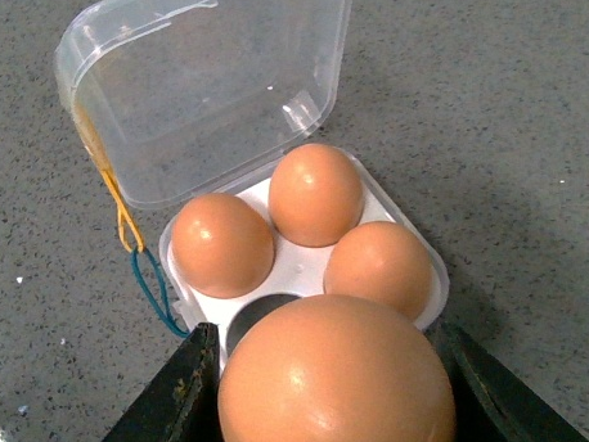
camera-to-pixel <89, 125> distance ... 6.3 in
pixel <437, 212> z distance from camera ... 10.6 in
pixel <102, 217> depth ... 10.8 in
